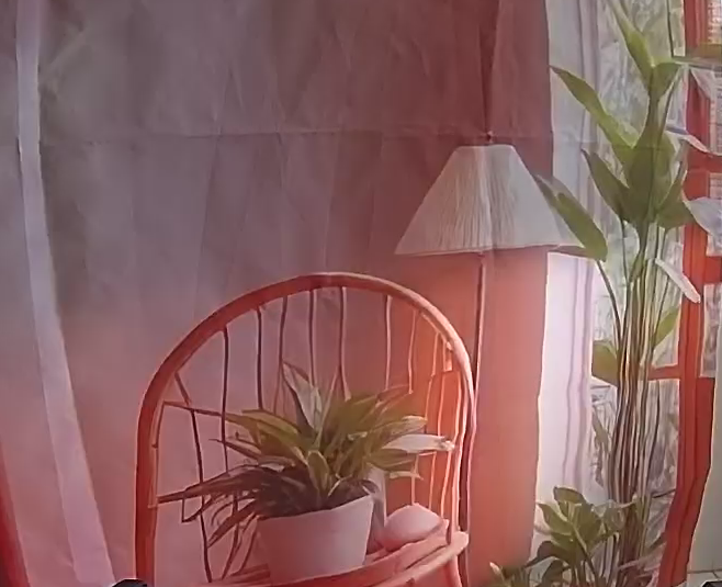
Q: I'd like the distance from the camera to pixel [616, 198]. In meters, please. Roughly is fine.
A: I'd estimate 1.02 m.
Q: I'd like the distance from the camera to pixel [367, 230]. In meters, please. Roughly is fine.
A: I'd estimate 0.83 m.
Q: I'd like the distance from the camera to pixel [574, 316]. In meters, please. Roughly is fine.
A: I'd estimate 1.01 m.
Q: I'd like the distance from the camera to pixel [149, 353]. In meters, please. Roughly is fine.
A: I'd estimate 0.74 m.
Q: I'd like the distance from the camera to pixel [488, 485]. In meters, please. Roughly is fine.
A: I'd estimate 0.99 m.
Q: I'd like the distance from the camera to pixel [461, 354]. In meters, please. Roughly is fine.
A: I'd estimate 0.92 m.
